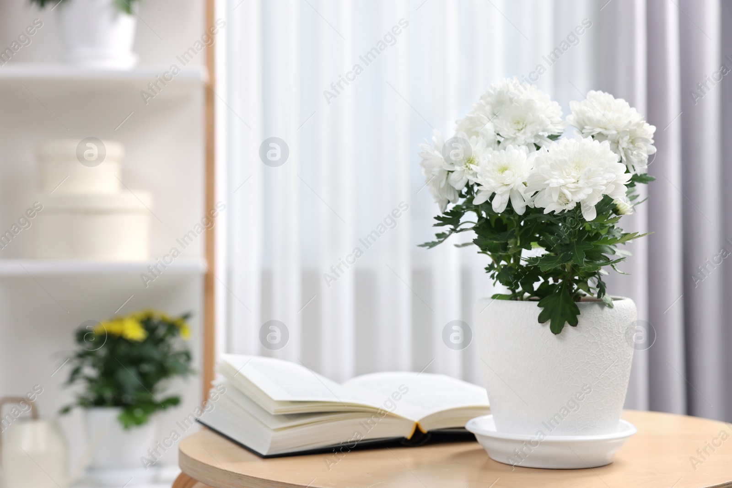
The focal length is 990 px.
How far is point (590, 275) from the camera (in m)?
0.848
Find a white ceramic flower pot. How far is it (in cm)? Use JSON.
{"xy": [555, 367], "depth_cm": 83.4}
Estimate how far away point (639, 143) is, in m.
0.864
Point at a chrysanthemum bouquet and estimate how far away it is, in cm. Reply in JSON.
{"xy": [542, 191], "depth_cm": 81.0}
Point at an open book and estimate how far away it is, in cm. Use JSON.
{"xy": [332, 407], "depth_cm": 91.5}
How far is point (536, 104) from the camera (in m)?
0.861
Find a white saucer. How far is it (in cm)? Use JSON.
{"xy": [549, 446], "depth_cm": 83.3}
